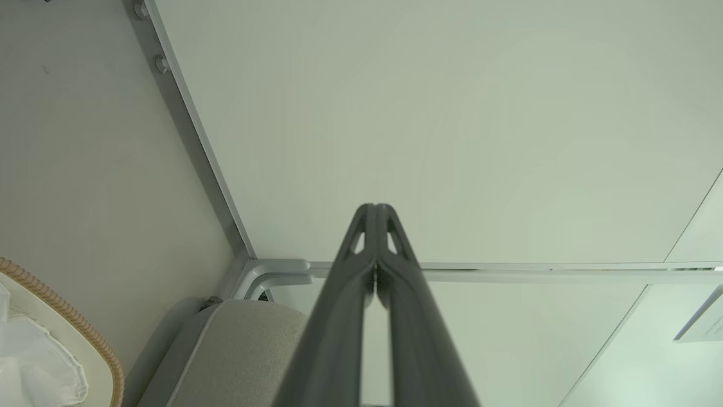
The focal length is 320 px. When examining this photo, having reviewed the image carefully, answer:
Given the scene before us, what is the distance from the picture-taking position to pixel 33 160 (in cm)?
40.5

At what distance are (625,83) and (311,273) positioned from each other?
2.726ft

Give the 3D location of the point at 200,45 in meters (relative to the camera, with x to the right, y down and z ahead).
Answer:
(-0.284, -0.278, 0.550)

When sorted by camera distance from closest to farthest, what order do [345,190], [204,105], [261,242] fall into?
[204,105] → [345,190] → [261,242]

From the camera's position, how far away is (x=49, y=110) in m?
0.422

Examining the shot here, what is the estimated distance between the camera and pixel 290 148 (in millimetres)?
671

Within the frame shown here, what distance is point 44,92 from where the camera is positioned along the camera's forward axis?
414 mm

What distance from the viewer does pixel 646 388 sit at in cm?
115.2

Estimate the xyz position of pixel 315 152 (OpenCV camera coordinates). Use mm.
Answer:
(-96, -107, 672)

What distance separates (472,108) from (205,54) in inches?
19.32

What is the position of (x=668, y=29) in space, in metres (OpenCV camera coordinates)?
(0.469, -0.267, 0.448)

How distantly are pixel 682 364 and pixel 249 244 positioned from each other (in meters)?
1.498

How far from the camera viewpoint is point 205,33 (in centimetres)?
53.5

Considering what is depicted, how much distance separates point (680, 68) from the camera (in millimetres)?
479

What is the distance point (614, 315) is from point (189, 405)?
3.550 feet

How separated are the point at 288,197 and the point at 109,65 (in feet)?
1.347

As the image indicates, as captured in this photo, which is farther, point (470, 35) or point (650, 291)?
point (650, 291)

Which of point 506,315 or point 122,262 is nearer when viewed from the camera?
point 122,262

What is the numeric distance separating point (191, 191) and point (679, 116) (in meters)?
0.985

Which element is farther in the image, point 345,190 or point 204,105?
point 345,190

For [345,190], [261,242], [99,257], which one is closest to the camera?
[99,257]

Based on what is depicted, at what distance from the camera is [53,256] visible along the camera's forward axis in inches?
16.95

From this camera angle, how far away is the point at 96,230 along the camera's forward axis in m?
0.498
